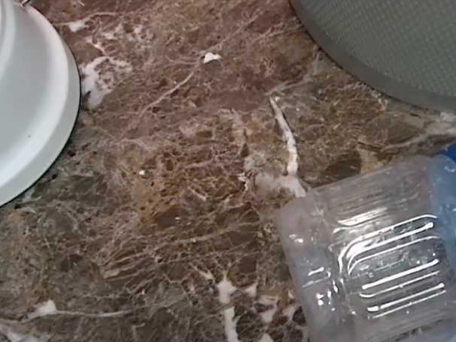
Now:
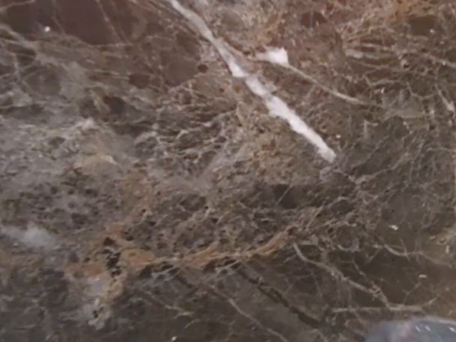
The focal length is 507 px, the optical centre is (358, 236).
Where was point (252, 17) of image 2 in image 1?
[19, 286]
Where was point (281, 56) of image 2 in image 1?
[49, 307]
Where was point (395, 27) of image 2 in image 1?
[143, 232]
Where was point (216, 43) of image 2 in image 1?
out of view
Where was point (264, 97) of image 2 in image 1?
out of view
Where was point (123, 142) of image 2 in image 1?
out of view
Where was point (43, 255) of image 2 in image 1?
out of view
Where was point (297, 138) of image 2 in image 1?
out of view
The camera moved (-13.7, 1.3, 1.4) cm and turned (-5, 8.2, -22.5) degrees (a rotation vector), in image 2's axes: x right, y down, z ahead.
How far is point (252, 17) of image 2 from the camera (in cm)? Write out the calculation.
Same point in image 1: (19, 286)
Lens distortion: small, but non-square pixels can throw off triangulation
Estimated depth ≈ 18.9 cm
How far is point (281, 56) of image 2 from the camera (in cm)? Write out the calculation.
Same point in image 1: (49, 307)
Lens distortion: small, but non-square pixels can throw off triangulation
Estimated depth ≈ 19.0 cm
